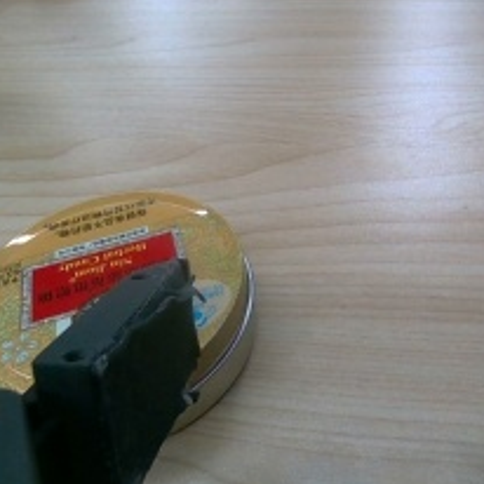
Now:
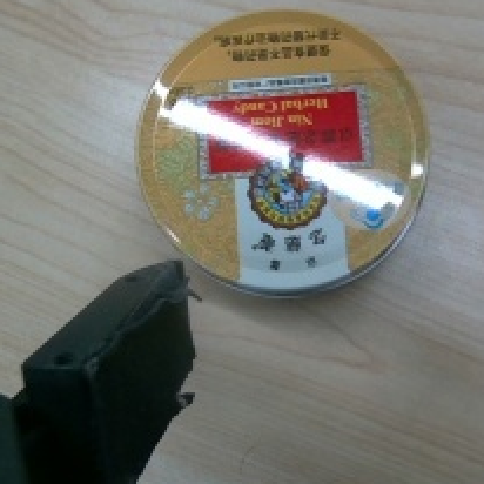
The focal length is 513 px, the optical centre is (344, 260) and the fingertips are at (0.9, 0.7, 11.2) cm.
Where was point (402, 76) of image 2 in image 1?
[213, 214]
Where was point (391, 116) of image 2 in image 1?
[204, 240]
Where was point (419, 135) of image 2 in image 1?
[232, 248]
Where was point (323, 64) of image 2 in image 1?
[140, 221]
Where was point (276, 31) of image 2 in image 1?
[98, 210]
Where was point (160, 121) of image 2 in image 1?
out of view
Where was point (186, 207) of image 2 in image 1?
[3, 356]
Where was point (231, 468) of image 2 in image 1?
out of view
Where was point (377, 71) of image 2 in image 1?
[189, 215]
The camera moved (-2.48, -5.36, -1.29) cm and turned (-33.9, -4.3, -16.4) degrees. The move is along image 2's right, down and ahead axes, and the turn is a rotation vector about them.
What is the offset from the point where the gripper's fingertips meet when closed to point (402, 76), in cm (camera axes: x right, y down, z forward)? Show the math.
Match in image 1: (213, 214)
Lens distortion: small
Corrected for the turn = (213, 214) rotated by (33.9, 4.3, 16.4) degrees = (297, -192)
Parallax in y = -192 − 76 = -268 px
Pixels from centre = -192 − 260 = -452 px
Depth = (focal length × move down − pixels from centre × move ahead) / parallax = (513 × (-5.36) − (-452) × (-1.29)) / (-268) = (-2749.68 − 583.08) / (-268) = -3332.76 / (-268) = 12.4 cm
Right of the camera = (x − centre x) × depth / focal length = (402 − 344) × 12.4 / 513 = 1.4 cm
Down from the camera = (y − centre y) × depth / focal length = (76 − 260) × 12.4 / 513 = -4.4 cm
From the fingertips = (right, down, depth) − fingertips = (1.4, -4.4, 12.4) − (0.9, 0.7, 11.2) = (0.5, -5.1, 1.2) cm
If I closed now, would that point be between the fingertips? no
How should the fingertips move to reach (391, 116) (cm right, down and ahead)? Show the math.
Match in image 1: (204, 240)
Lens distortion: small
Corrected for the turn = (204, 240) rotated by (33.9, 4.3, 16.4) degrees = (280, -154)
Parallax in y = -154 − 116 = -270 px
Pixels from centre = -154 − 260 = -414 px
Depth = (focal length × move down − pixels from centre × move ahead) / parallax = (513 × (-5.36) − (-414) × (-1.29)) / (-270) = (-2749.68 − 534.06) / (-270) = -3283.74 / (-270) = 12.2 cm
Right of the camera = (x − centre x) × depth / focal length = (391 − 344) × 12.2 / 513 = 1.1 cm
Down from the camera = (y − centre y) × depth / focal length = (116 − 260) × 12.2 / 513 = -3.4 cm
From the fingertips = (right, down, depth) − fingertips = (1.1, -3.4, 12.2) − (0.9, 0.7, 11.2) = (0.2, -4.1, 1.0) cm
If I closed now, would that point be between the fingertips? no
